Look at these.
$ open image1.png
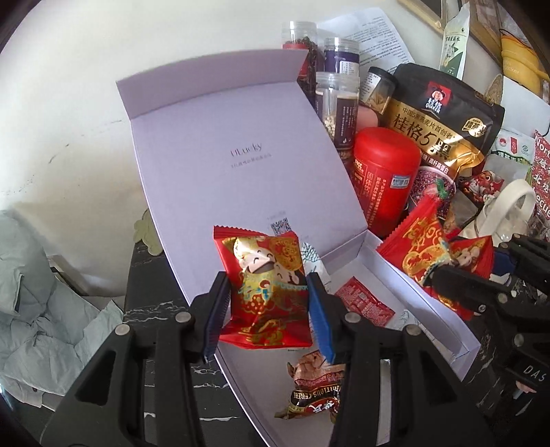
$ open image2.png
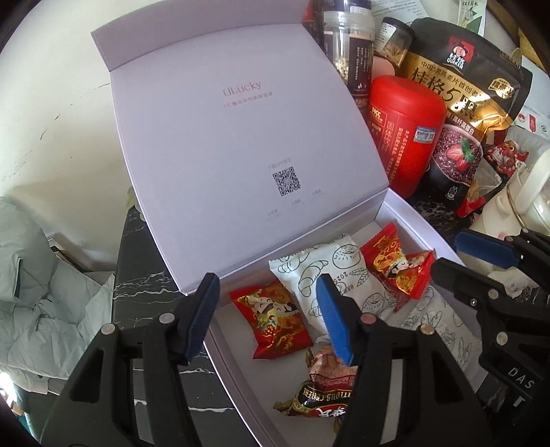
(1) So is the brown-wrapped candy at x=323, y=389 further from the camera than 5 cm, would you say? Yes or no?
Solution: Yes.
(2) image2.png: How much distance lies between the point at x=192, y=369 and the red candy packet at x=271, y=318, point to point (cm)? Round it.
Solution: 10 cm.
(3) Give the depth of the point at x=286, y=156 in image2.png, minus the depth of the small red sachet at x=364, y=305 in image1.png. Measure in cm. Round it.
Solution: -6 cm.
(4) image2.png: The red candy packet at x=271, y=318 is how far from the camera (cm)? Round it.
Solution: 16 cm.
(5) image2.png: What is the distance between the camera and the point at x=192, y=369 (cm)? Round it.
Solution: 16 cm.
